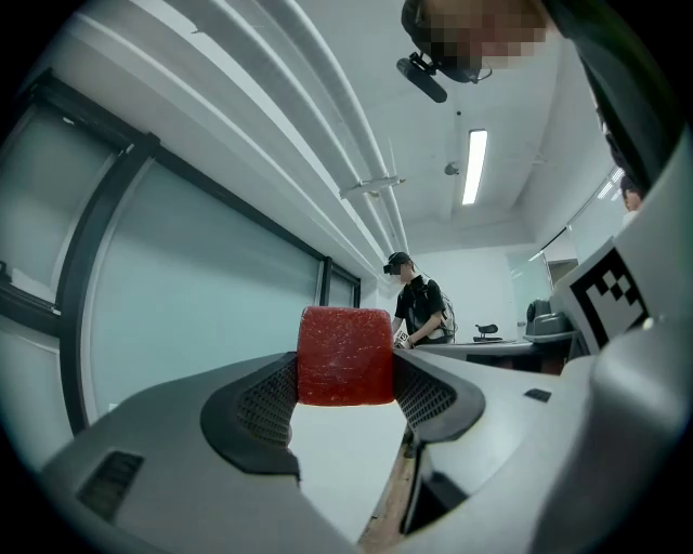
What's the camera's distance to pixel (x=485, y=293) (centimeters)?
233.1 centimeters.

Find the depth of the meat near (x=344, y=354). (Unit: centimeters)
9.2 centimeters.

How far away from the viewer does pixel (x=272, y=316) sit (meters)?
1.110 meters.

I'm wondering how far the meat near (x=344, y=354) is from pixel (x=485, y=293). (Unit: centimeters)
331.6 centimeters.

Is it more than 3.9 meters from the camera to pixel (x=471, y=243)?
No.

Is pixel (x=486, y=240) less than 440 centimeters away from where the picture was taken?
Yes.

